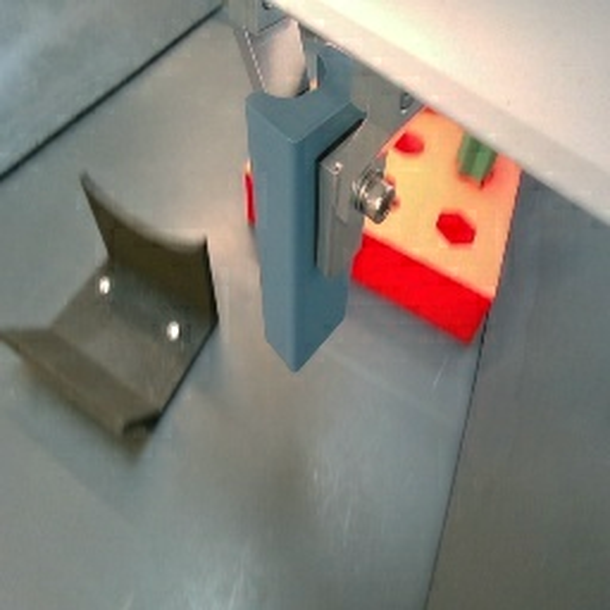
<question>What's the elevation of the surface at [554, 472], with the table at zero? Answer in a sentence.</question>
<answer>Its height is 5.5 cm.</answer>
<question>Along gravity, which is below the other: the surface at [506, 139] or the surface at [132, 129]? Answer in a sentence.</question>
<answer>It's the surface at [132, 129].</answer>
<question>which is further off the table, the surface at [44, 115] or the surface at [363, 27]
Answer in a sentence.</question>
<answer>It's the surface at [363, 27].</answer>
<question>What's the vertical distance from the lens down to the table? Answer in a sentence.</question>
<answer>It's 26.6 cm up.</answer>
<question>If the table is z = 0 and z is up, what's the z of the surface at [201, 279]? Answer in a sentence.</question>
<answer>Its height is 4.5 cm.</answer>
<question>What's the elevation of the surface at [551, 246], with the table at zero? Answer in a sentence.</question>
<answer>Its height is 4.3 cm.</answer>
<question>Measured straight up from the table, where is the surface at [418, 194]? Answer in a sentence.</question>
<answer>It's 5.1 cm up.</answer>
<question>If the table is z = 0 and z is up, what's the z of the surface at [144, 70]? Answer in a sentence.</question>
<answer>It's 0.0 cm up.</answer>
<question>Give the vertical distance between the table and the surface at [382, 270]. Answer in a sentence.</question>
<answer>Its height is 2.5 cm.</answer>
